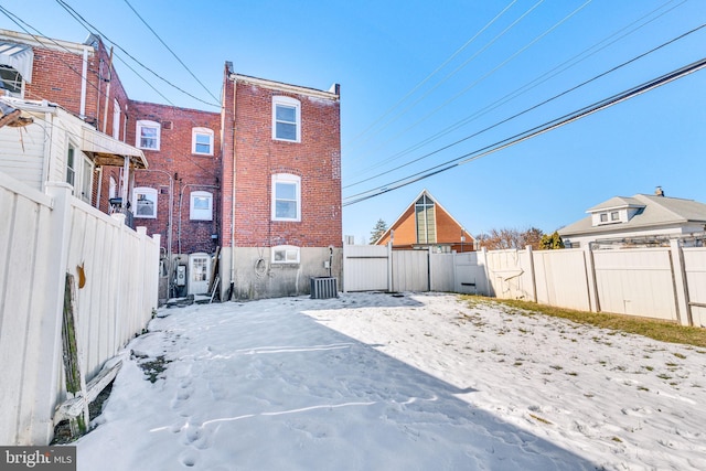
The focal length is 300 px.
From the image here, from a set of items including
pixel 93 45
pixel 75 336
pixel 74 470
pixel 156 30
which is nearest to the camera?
pixel 74 470

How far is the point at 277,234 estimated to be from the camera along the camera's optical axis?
11219 millimetres

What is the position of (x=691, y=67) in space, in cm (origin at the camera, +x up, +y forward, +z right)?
(287, 509, 578)

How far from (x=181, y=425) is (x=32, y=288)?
1.53m

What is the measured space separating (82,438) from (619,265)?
425 inches

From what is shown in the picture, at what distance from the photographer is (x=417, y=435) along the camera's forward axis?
96.7 inches

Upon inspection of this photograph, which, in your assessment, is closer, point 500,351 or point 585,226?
point 500,351

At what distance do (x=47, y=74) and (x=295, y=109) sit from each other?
24.7 feet

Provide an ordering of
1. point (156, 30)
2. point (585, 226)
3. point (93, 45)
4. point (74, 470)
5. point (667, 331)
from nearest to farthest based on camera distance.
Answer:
point (74, 470) → point (667, 331) → point (156, 30) → point (93, 45) → point (585, 226)

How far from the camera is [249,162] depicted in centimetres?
1105

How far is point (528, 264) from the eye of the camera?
1052 cm

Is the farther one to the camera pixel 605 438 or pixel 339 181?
pixel 339 181

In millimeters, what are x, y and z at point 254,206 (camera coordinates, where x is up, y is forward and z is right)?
(1060, 10992, -3647)

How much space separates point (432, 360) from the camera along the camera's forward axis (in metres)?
4.44

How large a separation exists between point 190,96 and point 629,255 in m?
14.0

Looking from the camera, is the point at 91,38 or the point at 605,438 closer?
the point at 605,438

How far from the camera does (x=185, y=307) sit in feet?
29.8

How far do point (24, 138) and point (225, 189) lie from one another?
199 inches

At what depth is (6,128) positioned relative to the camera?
6.37 metres

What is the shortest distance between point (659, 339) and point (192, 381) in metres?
8.24

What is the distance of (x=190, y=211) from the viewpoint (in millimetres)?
14188

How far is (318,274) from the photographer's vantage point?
460 inches

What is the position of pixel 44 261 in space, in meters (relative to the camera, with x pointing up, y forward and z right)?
(-0.19, 2.08, -2.16)
